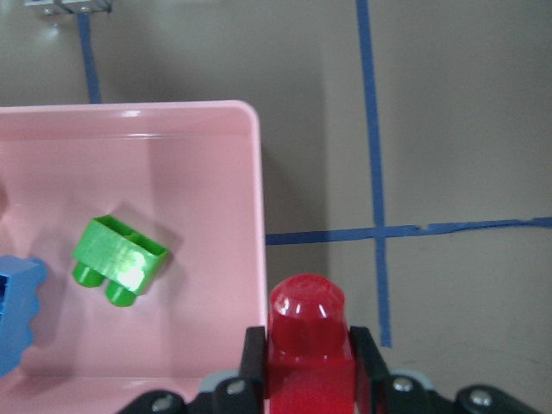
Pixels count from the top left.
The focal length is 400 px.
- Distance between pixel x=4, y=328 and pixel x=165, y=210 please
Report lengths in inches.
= 6.1
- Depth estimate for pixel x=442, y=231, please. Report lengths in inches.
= 13.7
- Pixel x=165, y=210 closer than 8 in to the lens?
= No.
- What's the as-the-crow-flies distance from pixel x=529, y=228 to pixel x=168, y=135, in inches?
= 12.7
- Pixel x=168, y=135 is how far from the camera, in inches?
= 13.7
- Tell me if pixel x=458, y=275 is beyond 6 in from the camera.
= Yes.
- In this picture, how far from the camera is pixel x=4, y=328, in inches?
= 12.3
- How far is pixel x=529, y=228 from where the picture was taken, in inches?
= 13.6
